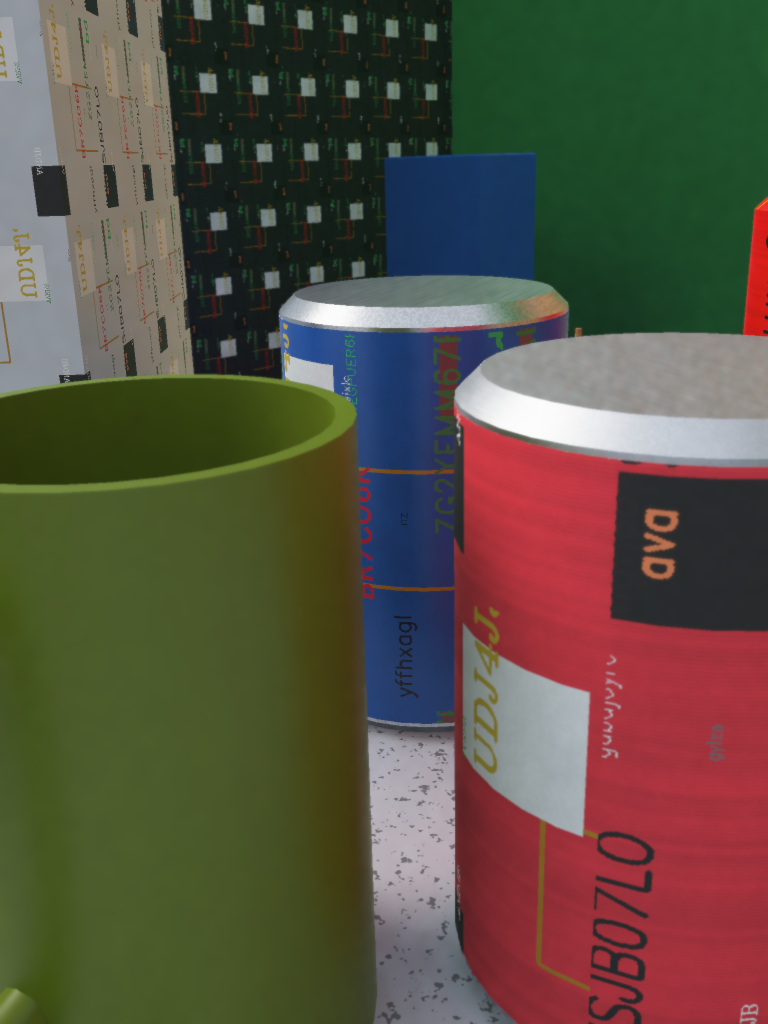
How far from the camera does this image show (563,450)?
13.1 centimetres

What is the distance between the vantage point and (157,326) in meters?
0.36

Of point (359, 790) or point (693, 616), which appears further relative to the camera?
point (359, 790)

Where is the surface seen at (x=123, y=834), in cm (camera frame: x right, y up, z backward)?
(-3.4, -4.1, -12.9)

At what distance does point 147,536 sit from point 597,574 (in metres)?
0.06

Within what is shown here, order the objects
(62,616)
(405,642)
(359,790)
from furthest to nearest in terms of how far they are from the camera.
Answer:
1. (405,642)
2. (359,790)
3. (62,616)

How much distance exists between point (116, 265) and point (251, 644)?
209mm

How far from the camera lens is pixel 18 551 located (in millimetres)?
116

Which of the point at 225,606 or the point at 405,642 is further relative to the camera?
the point at 405,642

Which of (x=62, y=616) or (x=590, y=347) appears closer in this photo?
(x=62, y=616)

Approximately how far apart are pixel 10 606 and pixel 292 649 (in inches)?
1.40

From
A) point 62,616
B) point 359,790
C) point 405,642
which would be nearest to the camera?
point 62,616

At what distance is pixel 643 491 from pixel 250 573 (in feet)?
0.17

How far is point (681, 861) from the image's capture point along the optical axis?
14.2 cm

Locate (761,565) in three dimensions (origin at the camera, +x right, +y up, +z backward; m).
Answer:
(0.047, -0.007, -0.126)

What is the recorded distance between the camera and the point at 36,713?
124mm

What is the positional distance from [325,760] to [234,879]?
0.065 feet

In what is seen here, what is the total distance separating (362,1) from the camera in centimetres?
322.7

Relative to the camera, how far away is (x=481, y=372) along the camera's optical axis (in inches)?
6.12

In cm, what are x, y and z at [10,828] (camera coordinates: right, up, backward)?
(-4.9, -4.2, -13.2)

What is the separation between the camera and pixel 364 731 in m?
0.16

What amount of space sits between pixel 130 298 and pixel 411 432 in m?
0.13

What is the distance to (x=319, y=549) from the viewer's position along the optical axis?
0.13 metres
